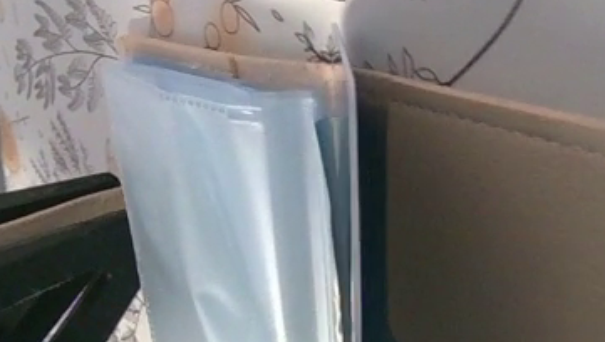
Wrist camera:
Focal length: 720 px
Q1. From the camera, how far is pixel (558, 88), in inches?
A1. 3.5 in

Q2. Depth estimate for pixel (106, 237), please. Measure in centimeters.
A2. 18.1 cm

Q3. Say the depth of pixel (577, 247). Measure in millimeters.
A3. 90 mm

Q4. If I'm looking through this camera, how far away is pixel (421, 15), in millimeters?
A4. 105 mm

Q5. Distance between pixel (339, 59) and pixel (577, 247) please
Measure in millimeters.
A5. 52 mm

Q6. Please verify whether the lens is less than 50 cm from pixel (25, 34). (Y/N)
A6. Y

